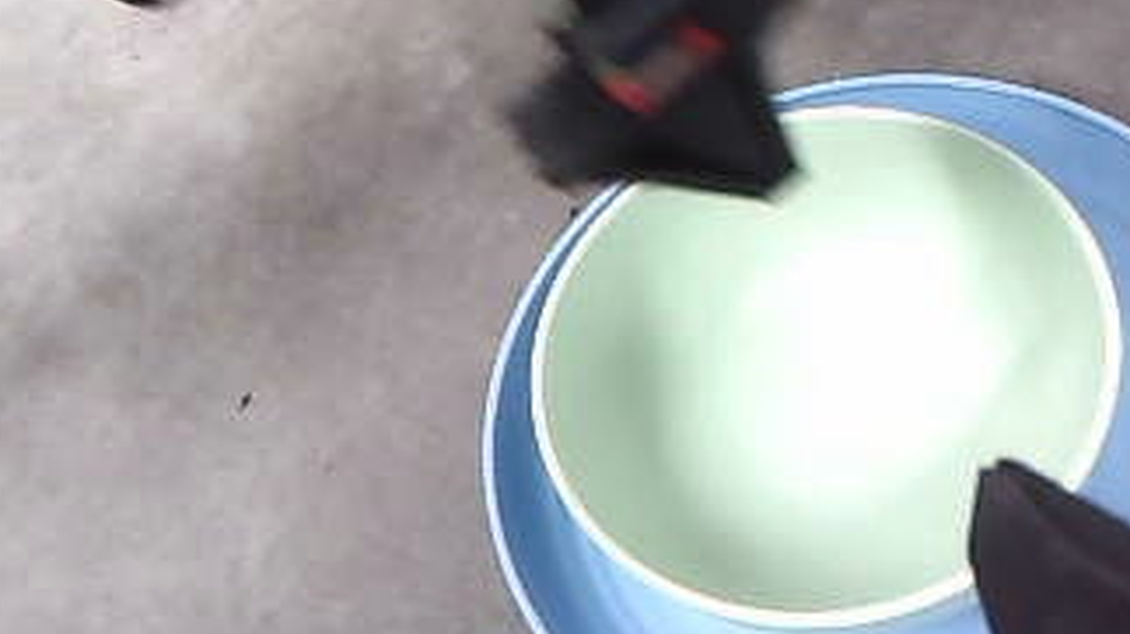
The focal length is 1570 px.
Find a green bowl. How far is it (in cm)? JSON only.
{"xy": [778, 383], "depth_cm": 42.7}
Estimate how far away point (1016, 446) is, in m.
0.389
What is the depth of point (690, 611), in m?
0.399
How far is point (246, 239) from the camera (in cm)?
54.3
